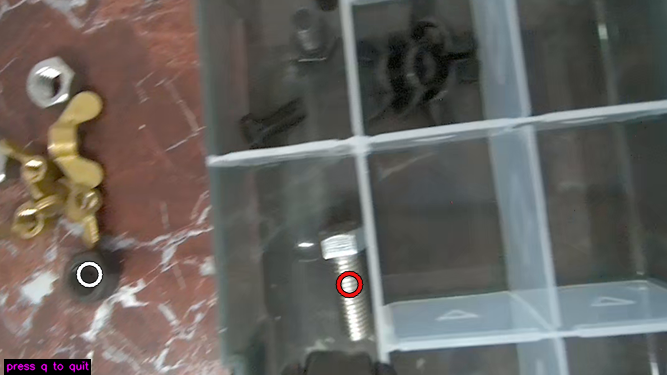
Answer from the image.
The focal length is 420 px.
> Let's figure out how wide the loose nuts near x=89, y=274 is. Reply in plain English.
The width of the loose nuts near x=89, y=274 is 1.0 inches.
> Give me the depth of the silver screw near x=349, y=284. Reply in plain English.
In this image, the depth of the silver screw near x=349, y=284 is roughly 7.8 inches.
